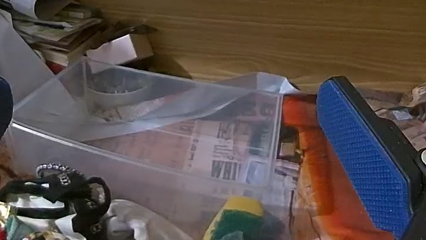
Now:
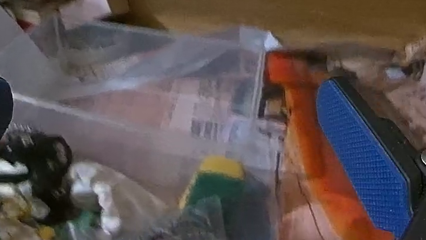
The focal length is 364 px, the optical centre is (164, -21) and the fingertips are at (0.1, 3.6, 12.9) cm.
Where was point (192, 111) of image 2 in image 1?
[212, 152]
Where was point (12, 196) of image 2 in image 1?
[49, 229]
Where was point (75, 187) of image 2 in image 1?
[111, 224]
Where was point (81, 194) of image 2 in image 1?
[117, 230]
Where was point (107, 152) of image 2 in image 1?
[133, 190]
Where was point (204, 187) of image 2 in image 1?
[228, 223]
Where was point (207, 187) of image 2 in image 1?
[231, 224]
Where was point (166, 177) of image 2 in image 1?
[188, 213]
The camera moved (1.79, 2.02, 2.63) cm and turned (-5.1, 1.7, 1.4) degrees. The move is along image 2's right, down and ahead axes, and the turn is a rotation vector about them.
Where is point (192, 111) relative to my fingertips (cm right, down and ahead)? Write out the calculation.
In image 1: (212, 152)
Lens distortion: too large to triangulate
Estimated depth ≈ 37.3 cm
Right of the camera ≈ 3.0 cm
Down from the camera ≈ 14.2 cm
From the fingertips = (right, down, depth) - fingertips = (3.0, 14.2, 37.3) - (0.1, 3.6, 12.9) = (2.9, 10.6, 24.4) cm
Between the fingers? no
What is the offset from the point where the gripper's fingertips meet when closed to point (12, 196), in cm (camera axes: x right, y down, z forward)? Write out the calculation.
In image 1: (49, 229)
Lens distortion: too large to triangulate
Estimated depth ≈ 21.9 cm
Right of the camera ≈ -11.3 cm
Down from the camera ≈ 16.1 cm
From the fingertips = (right, down, depth) - fingertips = (-11.3, 16.1, 21.9) - (0.1, 3.6, 12.9) = (-11.4, 12.5, 9.0) cm
Between the fingers? no
